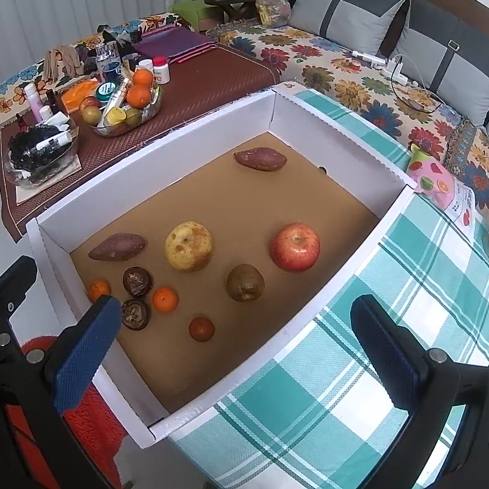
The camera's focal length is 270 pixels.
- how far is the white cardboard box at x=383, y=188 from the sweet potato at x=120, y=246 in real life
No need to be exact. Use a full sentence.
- distance from the sweet potato at x=120, y=246 to the white cardboard box at x=383, y=188 is roughly 16 in
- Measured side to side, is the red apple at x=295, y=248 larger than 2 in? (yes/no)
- yes
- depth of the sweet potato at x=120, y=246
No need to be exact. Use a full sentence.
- The sweet potato at x=120, y=246 appears at a camera distance of 14 in.
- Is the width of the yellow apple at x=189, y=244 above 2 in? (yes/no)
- yes
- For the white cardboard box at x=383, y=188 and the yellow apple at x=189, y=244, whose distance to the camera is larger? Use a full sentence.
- When the white cardboard box at x=383, y=188 and the yellow apple at x=189, y=244 are compared by camera distance, the farther is the white cardboard box.
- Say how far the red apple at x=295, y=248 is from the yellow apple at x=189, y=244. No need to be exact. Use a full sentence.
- The Euclidean distance from the red apple at x=295, y=248 to the yellow apple at x=189, y=244 measures 5 in.
